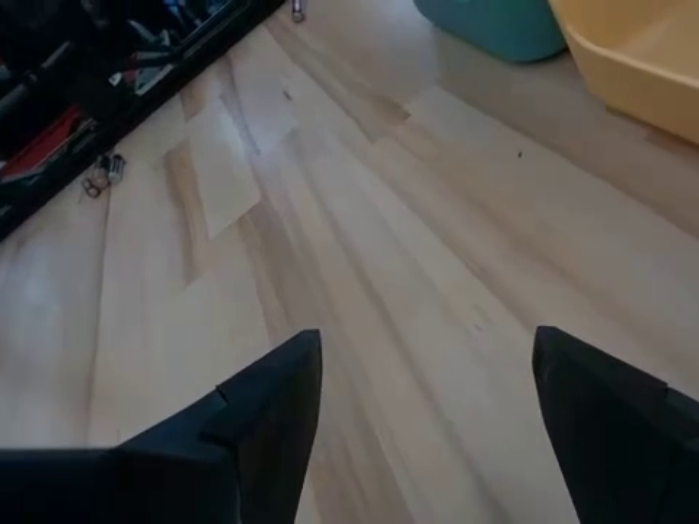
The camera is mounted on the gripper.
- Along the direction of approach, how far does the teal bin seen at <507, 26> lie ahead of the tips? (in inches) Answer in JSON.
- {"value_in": 5}
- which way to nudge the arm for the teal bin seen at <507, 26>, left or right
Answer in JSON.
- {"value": "right"}
